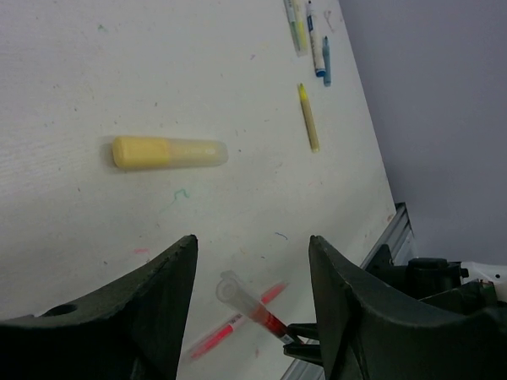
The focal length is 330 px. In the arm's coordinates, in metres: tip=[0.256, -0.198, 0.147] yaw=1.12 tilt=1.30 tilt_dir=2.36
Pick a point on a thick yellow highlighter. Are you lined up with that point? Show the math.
Thick yellow highlighter: pixel (133, 153)
Where the gripper would land if it went straight down: (109, 256)
Offset right in the picture ≈ -0.002 m
Offset up in the picture ≈ 0.075 m
Picture right, in the arm's axes = (cos(yaw), sin(yaw)) = (cos(1.12), sin(1.12)) = (0.436, 0.900)
Picture up, in the arm's axes = (-sin(yaw), cos(yaw)) = (-0.900, 0.436)
Move = offset right × picture right + offset up × picture up = -0.002 × (0.436, 0.900) + 0.075 × (-0.900, 0.436) = (-0.068, 0.031) m
Target = tip + move = (0.256, -0.198) + (-0.068, 0.031) = (0.188, -0.167) m
Distance to move = √((-0.068)² + 0.031²) = 0.075 m
Lined up (within 0.02 m)? 0.075 ≥ 0.02, so no
